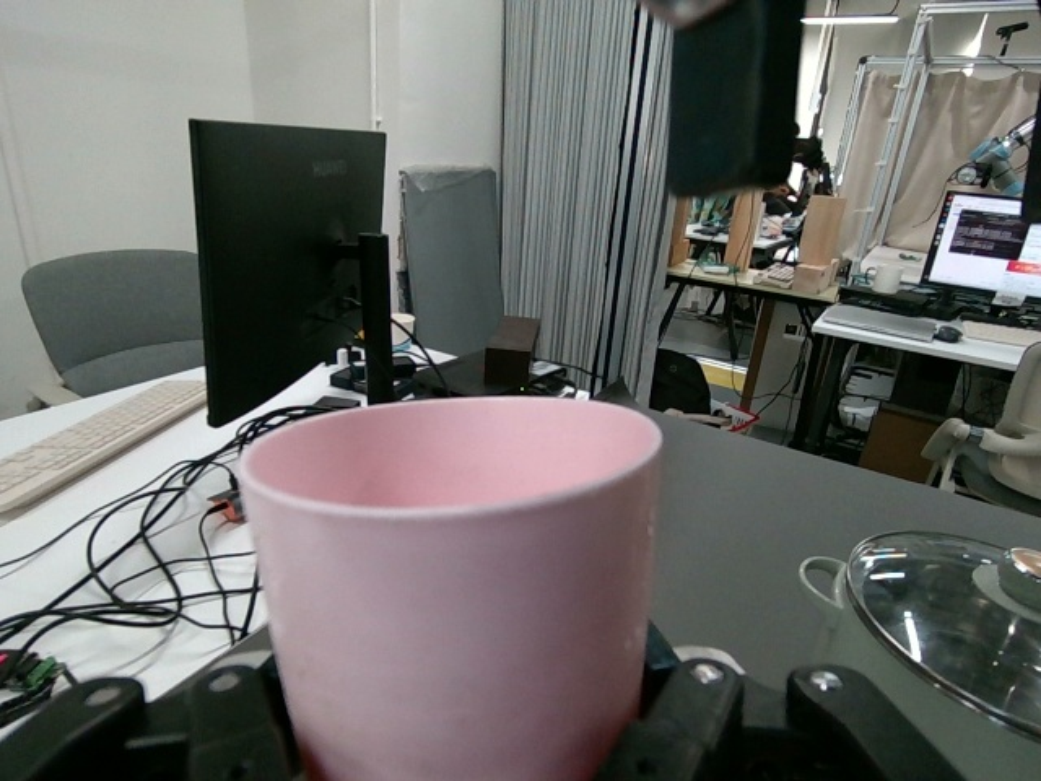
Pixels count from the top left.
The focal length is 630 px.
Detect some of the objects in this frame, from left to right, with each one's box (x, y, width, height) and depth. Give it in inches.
white keyboard: [0, 381, 207, 130]; 32.7 in
gray office chair: [21, 249, 182, 156]; 62.8 in
black computer monitor: [189, 120, 205, 306]; 30.9 in
dark brown box: [485, 316, 55, 71]; 44.2 in
white keyboard: [753, 262, 42, 28]; 97.6 in
white cooking pot: [799, 532, 242, 249]; 18.5 in
glass pot lid: [846, 532, 195, 208]; 18.9 in
dark brown box: [859, 402, 86, 81]; 93.9 in
gray office chair: [922, 343, 119, 173]; 65.3 in
black computer monitor: [922, 192, 119, 111]; 82.9 in
black computer mouse: [934, 325, 29, 18]; 76.5 in
white keyboard: [963, 321, 78, 27]; 76.8 in

